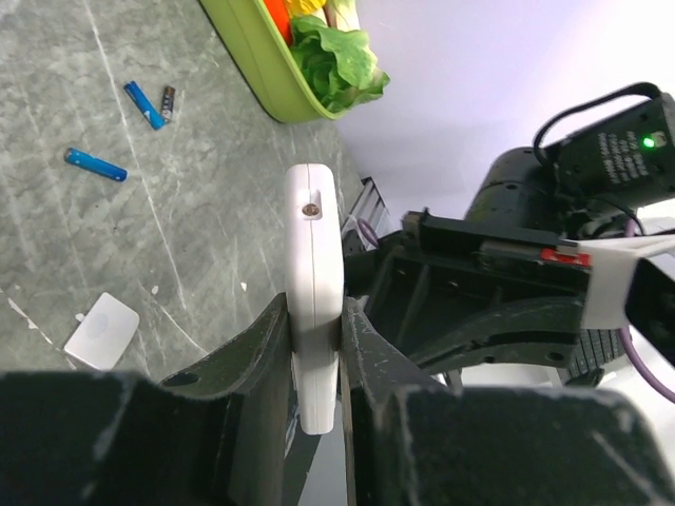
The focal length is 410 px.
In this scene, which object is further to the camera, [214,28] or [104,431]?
[214,28]

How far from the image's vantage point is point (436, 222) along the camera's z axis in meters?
0.227

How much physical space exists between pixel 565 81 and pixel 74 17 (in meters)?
0.665

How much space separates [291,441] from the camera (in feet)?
1.360

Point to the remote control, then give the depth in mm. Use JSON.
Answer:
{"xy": [313, 232], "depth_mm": 118}

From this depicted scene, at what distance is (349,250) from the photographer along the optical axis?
2.132ft

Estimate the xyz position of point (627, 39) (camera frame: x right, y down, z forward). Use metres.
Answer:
(0.428, -0.318, 0.601)

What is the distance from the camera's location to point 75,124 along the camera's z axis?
0.306 metres

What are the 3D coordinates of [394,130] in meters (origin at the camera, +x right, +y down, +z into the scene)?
(0.109, -0.233, 0.764)

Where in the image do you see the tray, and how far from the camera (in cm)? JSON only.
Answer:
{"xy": [258, 59], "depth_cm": 49.0}

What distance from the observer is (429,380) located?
0.255 feet

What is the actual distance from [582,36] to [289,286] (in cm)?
71.3

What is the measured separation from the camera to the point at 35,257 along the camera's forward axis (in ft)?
0.852

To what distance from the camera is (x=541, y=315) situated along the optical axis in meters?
0.193

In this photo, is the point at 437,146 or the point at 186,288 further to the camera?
the point at 437,146

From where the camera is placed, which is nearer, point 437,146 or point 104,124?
point 104,124

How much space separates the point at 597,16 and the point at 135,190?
0.673 meters

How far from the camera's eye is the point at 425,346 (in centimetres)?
20.0

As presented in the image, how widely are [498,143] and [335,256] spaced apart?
706 mm
